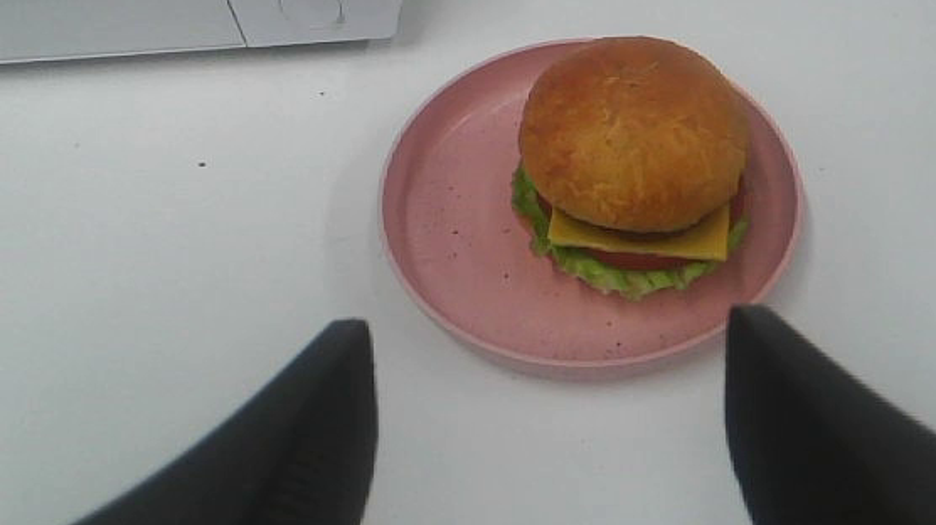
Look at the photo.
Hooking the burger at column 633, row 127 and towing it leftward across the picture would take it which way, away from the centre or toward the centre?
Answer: toward the centre
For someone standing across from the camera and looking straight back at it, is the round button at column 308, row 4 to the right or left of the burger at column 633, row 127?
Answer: right
